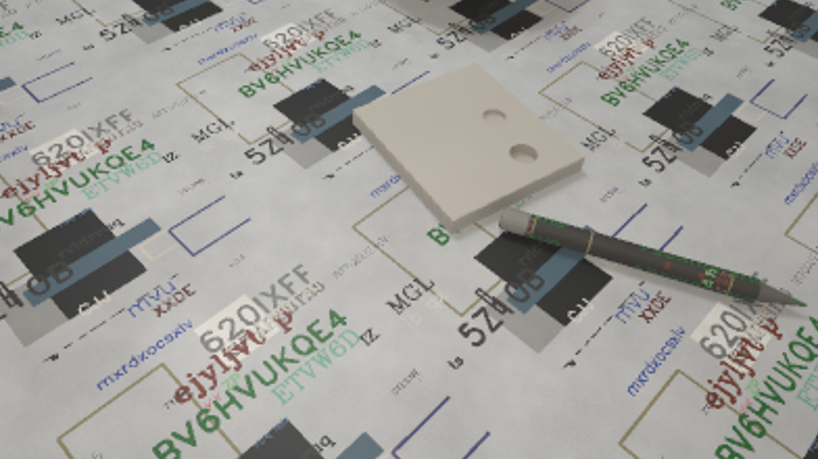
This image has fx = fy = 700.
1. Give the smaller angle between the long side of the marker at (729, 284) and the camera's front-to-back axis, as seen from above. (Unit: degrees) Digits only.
74
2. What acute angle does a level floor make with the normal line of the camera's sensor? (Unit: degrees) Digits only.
50
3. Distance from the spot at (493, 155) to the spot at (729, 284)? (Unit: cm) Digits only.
13
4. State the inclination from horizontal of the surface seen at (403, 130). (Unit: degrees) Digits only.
0
